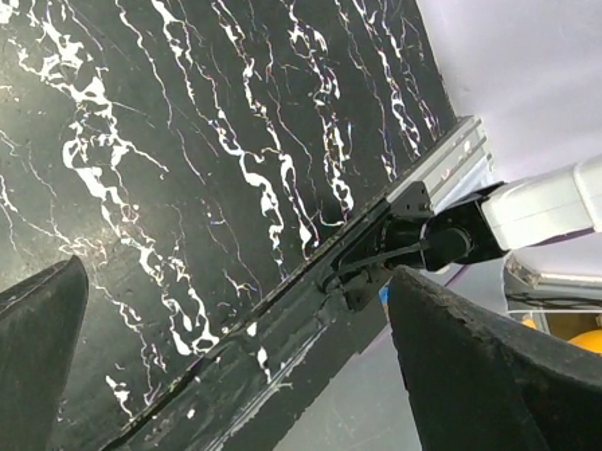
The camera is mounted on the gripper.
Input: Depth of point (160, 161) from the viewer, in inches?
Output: It's about 16.9 in away.
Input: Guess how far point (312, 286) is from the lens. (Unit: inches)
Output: About 22.1 in from the camera.
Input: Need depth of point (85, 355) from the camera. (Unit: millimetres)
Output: About 384 mm from the camera.
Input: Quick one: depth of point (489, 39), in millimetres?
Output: Estimated at 732 mm.
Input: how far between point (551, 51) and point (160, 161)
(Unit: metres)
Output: About 0.541 m apart.
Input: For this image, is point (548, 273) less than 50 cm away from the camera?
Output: no
